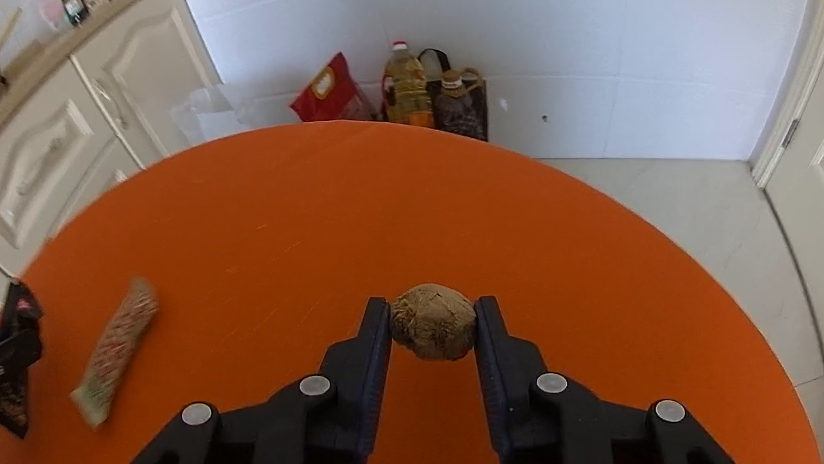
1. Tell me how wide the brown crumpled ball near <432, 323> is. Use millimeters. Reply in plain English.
From the image, the width of the brown crumpled ball near <432, 323> is estimated at 24 millimeters.
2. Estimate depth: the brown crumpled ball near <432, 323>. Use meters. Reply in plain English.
The estimated depth of the brown crumpled ball near <432, 323> from the camera is 0.104 meters.
